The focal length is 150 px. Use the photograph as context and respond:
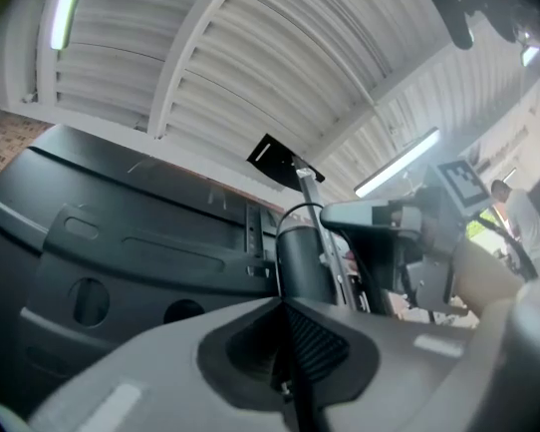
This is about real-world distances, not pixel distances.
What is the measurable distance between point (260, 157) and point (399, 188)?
8.294 ft

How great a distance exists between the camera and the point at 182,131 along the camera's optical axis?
114.9 centimetres

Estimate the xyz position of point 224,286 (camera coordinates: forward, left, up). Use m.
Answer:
(0.107, 0.035, -0.055)

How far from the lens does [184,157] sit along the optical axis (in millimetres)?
1105

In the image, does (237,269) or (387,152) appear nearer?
(237,269)

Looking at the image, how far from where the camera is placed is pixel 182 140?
121.1cm

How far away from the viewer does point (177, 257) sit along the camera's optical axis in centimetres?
9.9

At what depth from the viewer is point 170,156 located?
1.012 meters

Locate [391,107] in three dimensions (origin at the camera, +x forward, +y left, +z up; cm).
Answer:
(104.1, -116.7, 108.2)

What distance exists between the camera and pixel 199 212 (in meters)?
0.229

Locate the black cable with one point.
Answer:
(306, 410)

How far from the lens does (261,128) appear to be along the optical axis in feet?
4.080

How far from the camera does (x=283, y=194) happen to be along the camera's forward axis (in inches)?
67.43

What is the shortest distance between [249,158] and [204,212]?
23.6 cm

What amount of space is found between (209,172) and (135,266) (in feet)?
4.011

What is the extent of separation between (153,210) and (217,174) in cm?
112.3

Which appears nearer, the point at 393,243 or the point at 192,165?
the point at 393,243
